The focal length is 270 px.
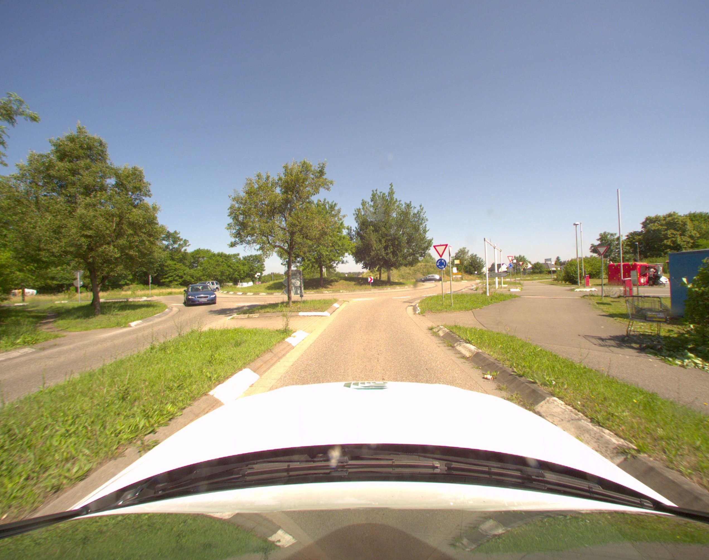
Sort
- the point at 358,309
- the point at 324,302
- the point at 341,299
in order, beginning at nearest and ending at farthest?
the point at 358,309, the point at 324,302, the point at 341,299

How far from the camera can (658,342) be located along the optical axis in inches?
228

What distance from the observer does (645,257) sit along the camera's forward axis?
52304mm

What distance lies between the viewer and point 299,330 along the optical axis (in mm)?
7626

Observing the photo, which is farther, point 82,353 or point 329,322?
point 329,322

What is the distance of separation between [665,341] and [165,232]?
1936 centimetres

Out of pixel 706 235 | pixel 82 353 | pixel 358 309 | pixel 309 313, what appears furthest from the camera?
pixel 706 235

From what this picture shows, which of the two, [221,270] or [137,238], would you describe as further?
[221,270]

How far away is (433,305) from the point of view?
12.9 m

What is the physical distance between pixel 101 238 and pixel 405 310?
15.7 metres

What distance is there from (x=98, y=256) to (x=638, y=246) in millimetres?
81528

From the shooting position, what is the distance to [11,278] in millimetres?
11848

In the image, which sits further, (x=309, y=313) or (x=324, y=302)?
(x=324, y=302)

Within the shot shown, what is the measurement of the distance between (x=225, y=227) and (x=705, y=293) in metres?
14.4

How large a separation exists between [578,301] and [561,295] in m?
3.37

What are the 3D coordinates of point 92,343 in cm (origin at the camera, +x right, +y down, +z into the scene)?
(-744, 180, 792)

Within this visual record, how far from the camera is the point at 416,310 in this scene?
11956mm

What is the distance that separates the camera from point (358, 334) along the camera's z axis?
7.58m

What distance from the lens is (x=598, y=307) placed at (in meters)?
11.6

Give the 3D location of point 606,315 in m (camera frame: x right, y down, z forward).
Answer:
(9.44, 1.30, 9.85)

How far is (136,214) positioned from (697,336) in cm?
1961

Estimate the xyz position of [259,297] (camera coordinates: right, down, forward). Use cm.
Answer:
(-802, 144, 2327)

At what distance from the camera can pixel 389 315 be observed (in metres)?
11.3
